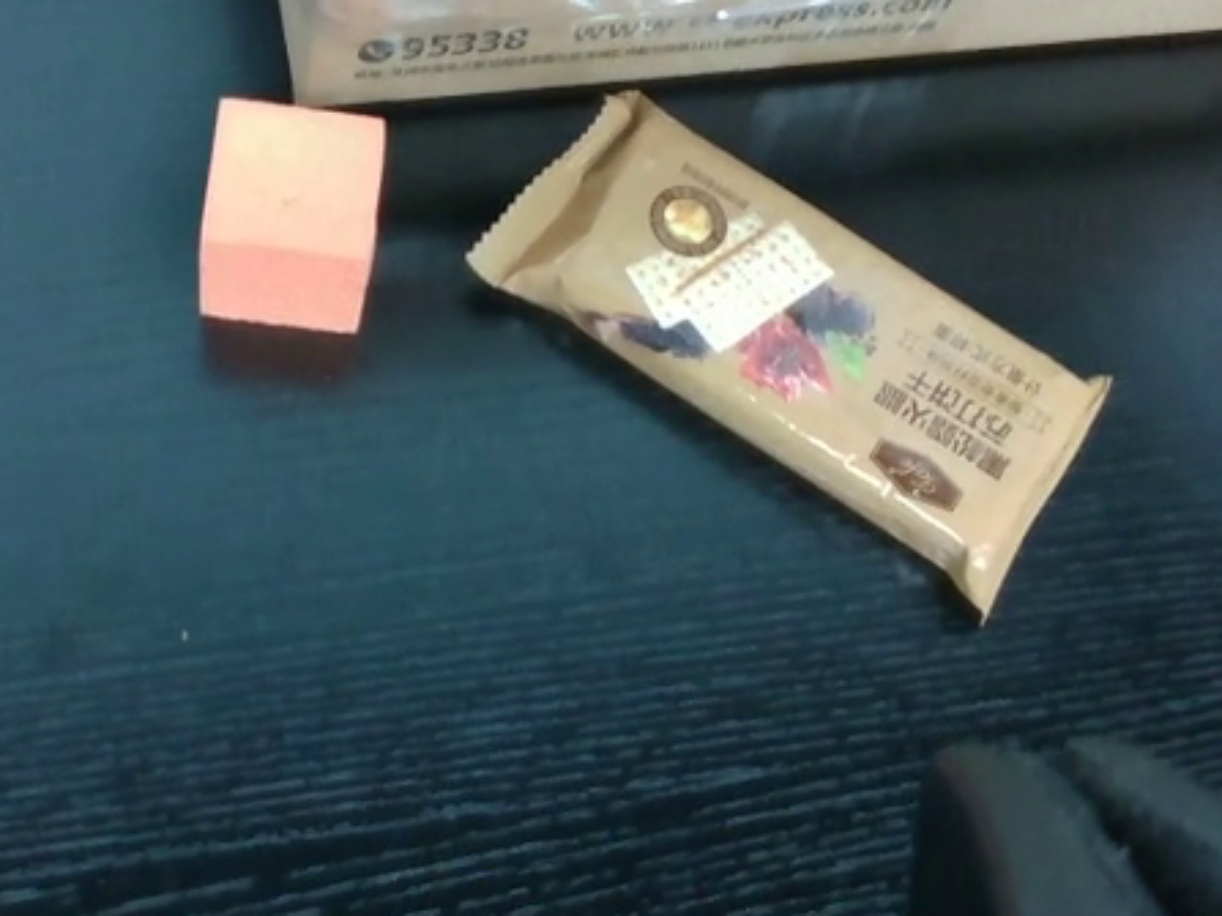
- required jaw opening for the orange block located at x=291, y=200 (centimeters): 3.5
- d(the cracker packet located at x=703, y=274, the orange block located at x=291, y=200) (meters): 0.094
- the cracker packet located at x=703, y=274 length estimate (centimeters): 13.0
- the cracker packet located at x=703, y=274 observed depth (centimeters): 36.5
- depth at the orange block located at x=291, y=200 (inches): 13.3
